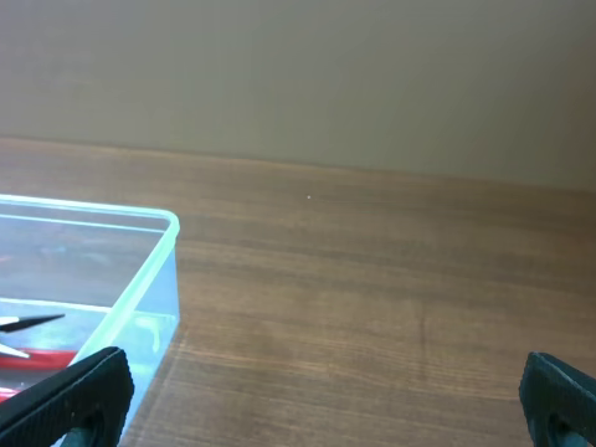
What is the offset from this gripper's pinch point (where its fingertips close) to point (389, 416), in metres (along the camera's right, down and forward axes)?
(0.057, 0.099, 0.179)

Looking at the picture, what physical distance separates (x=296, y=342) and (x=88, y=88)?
0.53 meters

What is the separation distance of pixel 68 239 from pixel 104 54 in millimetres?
390

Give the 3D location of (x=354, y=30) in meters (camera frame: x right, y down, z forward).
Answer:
(0.076, -0.256, 0.527)

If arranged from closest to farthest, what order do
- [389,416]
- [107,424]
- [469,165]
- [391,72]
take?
[107,424] < [389,416] < [391,72] < [469,165]

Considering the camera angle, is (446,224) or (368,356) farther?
(446,224)

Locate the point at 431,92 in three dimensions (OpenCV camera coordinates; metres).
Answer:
(0.188, -0.184, 0.551)

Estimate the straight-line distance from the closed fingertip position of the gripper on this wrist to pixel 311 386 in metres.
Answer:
0.22

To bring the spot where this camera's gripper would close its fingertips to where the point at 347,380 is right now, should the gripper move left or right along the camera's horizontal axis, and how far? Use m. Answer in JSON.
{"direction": "right", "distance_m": 0.031}

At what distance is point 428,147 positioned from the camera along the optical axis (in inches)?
23.29

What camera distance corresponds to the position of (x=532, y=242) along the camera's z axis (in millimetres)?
461

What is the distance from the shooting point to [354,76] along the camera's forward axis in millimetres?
557

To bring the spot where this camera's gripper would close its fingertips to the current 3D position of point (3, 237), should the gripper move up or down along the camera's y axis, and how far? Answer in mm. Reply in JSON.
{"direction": "up", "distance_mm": 23}

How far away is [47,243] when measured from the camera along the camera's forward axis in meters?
0.33

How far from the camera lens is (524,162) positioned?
1.909ft

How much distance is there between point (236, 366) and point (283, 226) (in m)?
0.20

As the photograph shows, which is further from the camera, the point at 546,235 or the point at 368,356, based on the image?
the point at 546,235

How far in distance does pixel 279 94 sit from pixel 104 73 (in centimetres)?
26.3

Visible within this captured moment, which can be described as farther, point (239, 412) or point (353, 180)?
point (353, 180)

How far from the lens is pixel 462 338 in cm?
33.5

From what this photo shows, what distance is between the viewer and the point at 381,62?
54.2 centimetres

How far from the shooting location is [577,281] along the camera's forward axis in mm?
401

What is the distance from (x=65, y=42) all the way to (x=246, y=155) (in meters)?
0.30

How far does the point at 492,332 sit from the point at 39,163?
628mm

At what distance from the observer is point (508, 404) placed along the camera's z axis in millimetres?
281

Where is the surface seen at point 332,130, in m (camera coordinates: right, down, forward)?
(0.053, -0.139, 0.602)

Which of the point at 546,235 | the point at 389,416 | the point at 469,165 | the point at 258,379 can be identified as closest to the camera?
the point at 389,416
